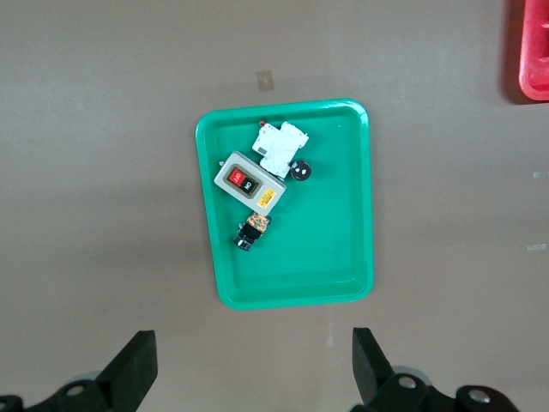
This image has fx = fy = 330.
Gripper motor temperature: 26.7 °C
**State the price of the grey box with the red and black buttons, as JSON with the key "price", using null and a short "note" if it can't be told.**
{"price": null, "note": "The price can't be told from the photo."}

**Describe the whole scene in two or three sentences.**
A green tray sits on a plain greyish-brown surface, holding a grey box with a red and black switch, a white plastic part and a small black part. Part of a red or pink tray shows at the top right corner. Two black gripper fingers reach in from the bottom edge.

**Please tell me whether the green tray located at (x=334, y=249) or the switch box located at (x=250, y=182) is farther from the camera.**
The green tray

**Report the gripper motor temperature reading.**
26.7 °C

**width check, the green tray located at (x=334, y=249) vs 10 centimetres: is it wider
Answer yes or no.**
Yes

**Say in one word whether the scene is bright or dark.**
Bright

